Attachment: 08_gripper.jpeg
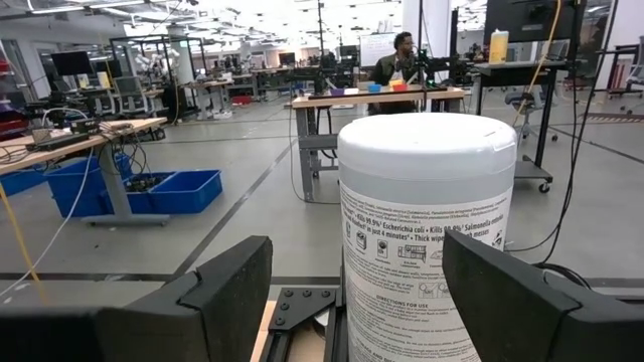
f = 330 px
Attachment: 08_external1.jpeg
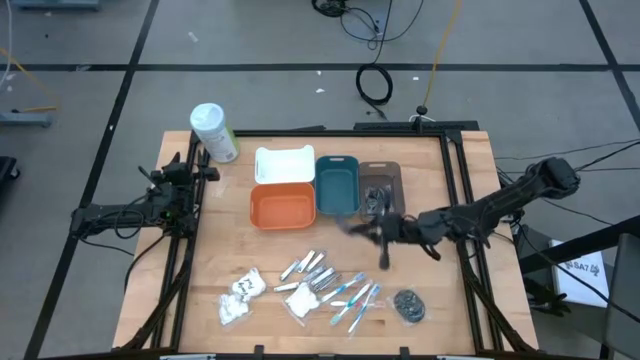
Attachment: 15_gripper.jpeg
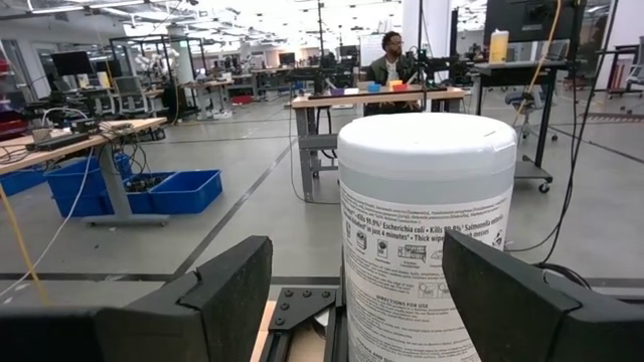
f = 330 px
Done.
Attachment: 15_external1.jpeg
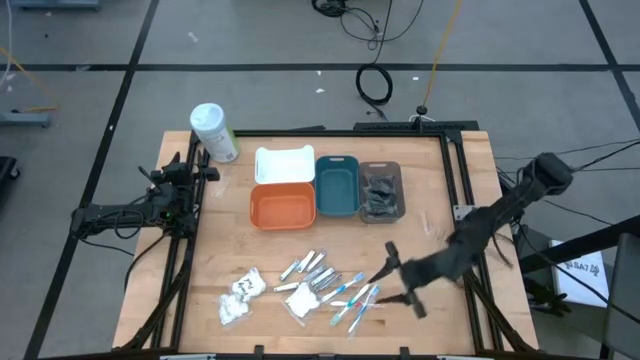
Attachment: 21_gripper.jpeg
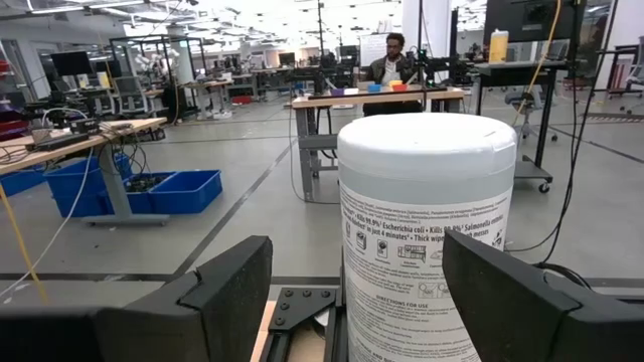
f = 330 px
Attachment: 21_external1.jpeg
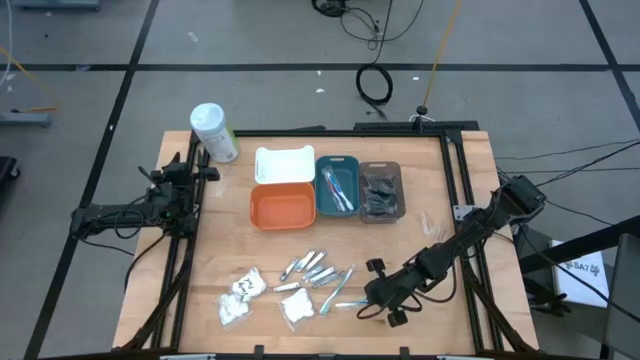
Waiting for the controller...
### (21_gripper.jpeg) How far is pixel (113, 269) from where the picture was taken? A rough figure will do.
1.9 m from the camera.

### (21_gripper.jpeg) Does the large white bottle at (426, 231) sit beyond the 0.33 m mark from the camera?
nope

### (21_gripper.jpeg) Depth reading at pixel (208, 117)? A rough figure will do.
Estimated at 5.5 m.

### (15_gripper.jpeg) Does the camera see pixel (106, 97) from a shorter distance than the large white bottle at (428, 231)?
nope

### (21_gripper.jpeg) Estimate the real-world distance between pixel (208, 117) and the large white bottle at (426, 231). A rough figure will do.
It's about 5.8 m.

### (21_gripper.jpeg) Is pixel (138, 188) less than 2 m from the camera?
nope

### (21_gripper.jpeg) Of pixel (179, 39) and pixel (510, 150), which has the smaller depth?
Pixel (510, 150) is closer.

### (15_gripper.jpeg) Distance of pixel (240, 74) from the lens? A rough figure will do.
It's about 5.4 m away.

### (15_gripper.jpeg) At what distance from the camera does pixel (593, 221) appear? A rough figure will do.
Roughly 1.9 m from the viewpoint.

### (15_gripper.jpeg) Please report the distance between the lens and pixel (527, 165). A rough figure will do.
Approximately 2.5 m.

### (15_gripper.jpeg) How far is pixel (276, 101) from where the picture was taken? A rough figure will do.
About 6.1 m from the camera.

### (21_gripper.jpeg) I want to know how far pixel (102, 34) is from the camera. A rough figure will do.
About 4.8 m.

